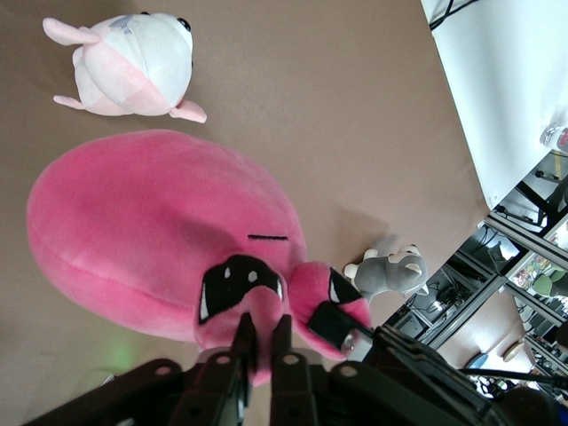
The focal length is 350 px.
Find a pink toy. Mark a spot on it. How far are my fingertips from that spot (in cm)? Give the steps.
Where the fingertips would meet: at (265, 346), depth ≈ 16.4 cm
Pink toy: at (150, 222), depth ≈ 20.5 cm
Forward = object depth - fingertip depth = 20.5 - 16.4 = 4.1 cm
Right of the fingertips ≈ -7.1 cm
Down from the fingertips ≈ -5.9 cm
Distance = sqrt(forward^2 + right^2 + down^2) = sqrt(4.1^2 + (-7.1)^2 + (-5.9)^2) = 10.1 cm
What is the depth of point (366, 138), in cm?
73.6
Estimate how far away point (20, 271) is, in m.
0.531
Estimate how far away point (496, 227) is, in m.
1.113
